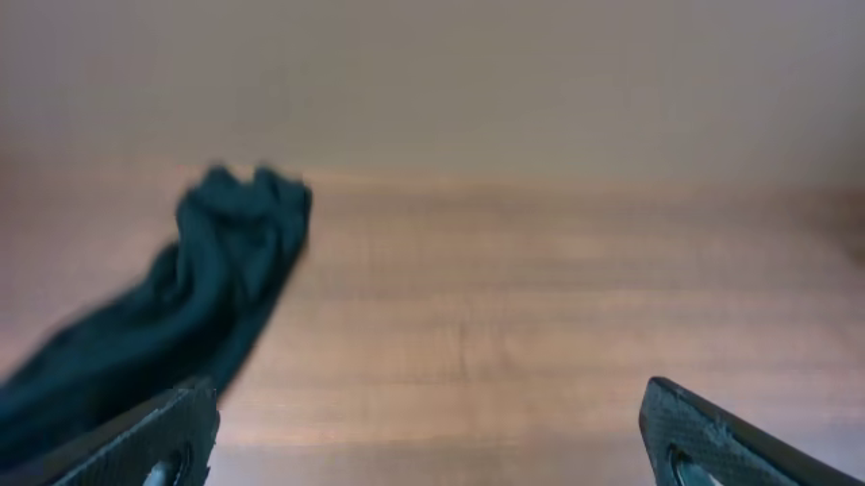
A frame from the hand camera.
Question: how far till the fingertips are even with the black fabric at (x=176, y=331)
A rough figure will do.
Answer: 17 centimetres.

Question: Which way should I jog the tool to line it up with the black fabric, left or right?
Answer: Left.

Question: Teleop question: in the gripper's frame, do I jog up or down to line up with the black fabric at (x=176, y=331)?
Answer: Down.

